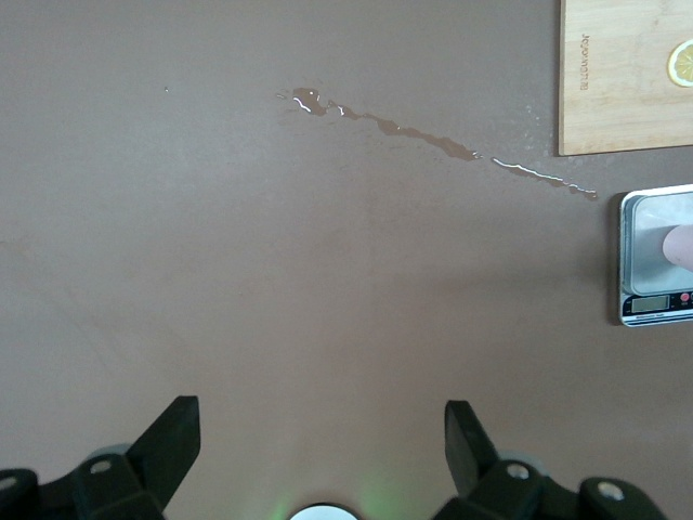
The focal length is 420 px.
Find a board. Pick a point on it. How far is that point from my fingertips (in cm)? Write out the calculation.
Where the fingertips would meet: at (323, 423), depth ≈ 16.4 cm
Board: at (619, 100), depth ≈ 56.9 cm
Ahead = object depth − fingertip depth = 56.9 − 16.4 = 40.5 cm
Right of the fingertips ≈ 38.0 cm
Down from the fingertips ≈ -28.7 cm
Straight-line distance = √(ahead² + right² + down²) = √(40.5² + 38.0² + (-28.7)²) = 62.5 cm
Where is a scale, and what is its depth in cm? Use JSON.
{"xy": [655, 251], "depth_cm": 58.8}
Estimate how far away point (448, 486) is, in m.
0.715
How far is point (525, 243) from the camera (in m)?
0.624
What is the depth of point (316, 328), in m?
0.655
